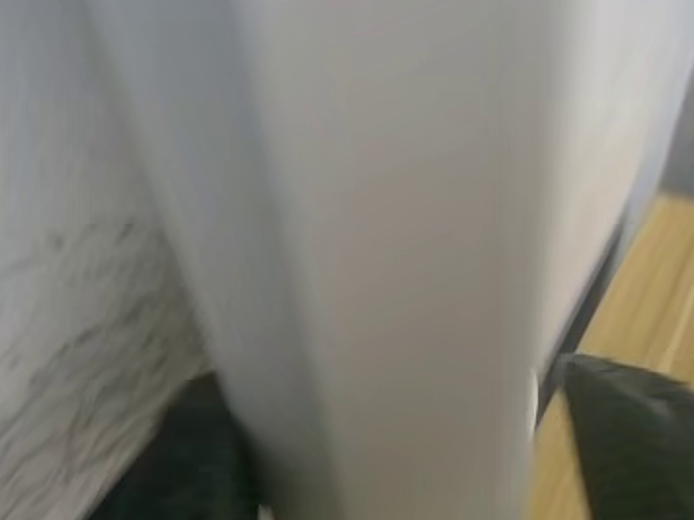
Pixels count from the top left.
Along the viewing direction, how far away is the spot at (x=30, y=162) in inches?
3.0 inches
what depth is the spot at (x=160, y=168) at
(in inches)
2.4 inches
Is the separation between the spot at (x=28, y=347) and the camera under 1 inch?
Nope
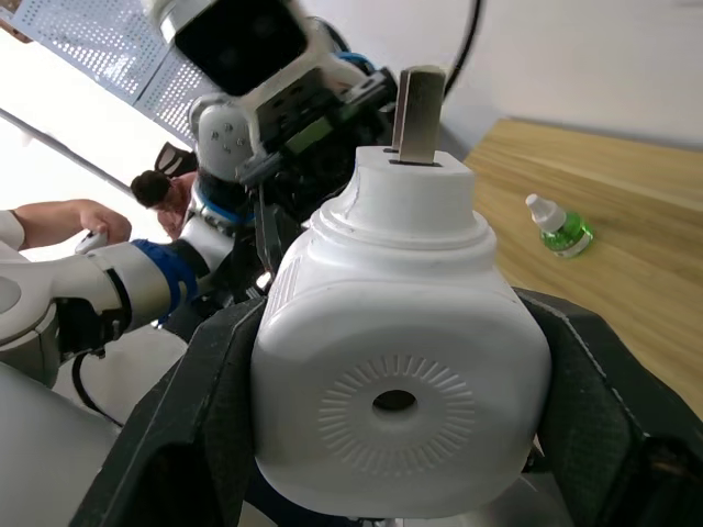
Along the viewing direction, how far away is the spot at (x=481, y=421) in inches?
3.1 inches
what depth is the spot at (x=392, y=370) at
(in inches)
3.0 inches
Is the separation between the spot at (x=70, y=356) and the camera under 5 inches?
Nope
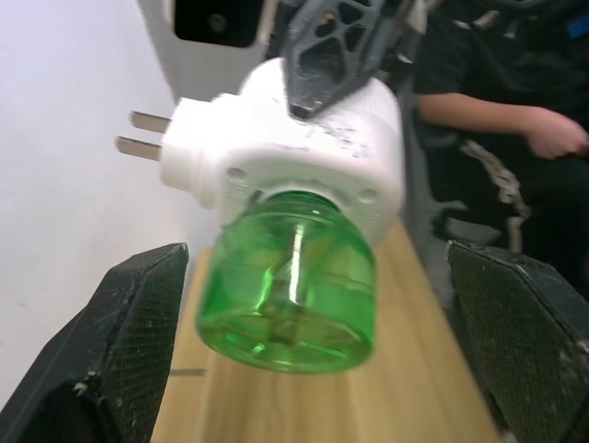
Along the viewing direction, how far away is the spot at (x=516, y=197) in inches?
36.2 inches
what depth is the spot at (x=315, y=190) at
(in inches)
4.0 inches
Is the separation between the spot at (x=398, y=368) and the camera under 20 inches?
Yep
